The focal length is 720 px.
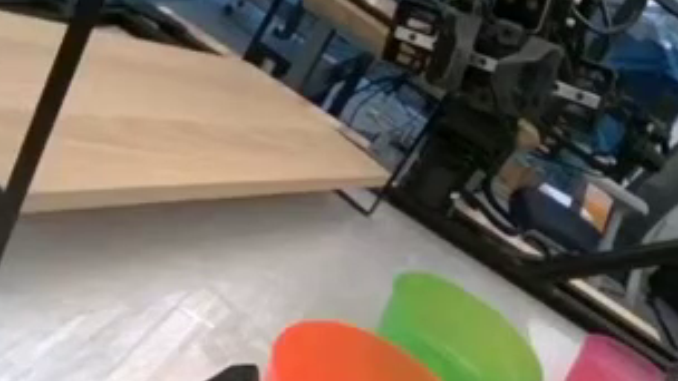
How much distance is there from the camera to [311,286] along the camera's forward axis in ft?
1.728

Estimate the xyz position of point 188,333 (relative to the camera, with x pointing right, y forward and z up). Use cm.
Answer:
(-8.3, 40.4, -8.0)

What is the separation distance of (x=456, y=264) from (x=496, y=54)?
23.5 cm

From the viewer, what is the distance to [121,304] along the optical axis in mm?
396

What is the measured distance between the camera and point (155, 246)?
0.463 meters

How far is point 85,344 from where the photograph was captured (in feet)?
1.161

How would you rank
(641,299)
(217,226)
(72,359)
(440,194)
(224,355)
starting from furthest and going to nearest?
(641,299), (440,194), (217,226), (224,355), (72,359)

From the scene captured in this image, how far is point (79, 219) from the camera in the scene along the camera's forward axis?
1.461 ft

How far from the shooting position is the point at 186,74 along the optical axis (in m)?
0.625

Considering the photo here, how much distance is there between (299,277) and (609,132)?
311 millimetres

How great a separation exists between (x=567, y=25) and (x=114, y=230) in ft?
1.292

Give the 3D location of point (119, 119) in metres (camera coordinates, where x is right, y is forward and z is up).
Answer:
(-0.138, 0.477, 0.044)

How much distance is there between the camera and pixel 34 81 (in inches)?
17.90

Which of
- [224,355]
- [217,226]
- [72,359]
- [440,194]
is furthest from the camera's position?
[440,194]

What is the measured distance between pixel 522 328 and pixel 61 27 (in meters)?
0.469

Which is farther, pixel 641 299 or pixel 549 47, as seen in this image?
pixel 641 299

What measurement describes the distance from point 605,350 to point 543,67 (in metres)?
0.249

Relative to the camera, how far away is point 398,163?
0.771 m

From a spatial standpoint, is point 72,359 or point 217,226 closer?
point 72,359

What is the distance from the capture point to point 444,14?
0.586 m

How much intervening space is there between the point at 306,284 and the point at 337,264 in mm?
60

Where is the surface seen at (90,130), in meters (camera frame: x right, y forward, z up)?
(-0.144, 0.440, 0.034)

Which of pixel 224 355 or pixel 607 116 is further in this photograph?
pixel 607 116
